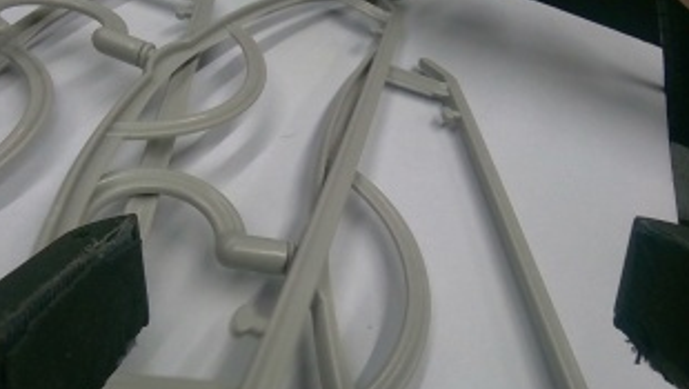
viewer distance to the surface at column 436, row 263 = 20.8 centimeters
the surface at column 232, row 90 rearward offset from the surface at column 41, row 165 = 6.5 centimeters
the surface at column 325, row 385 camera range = 14.9 centimeters
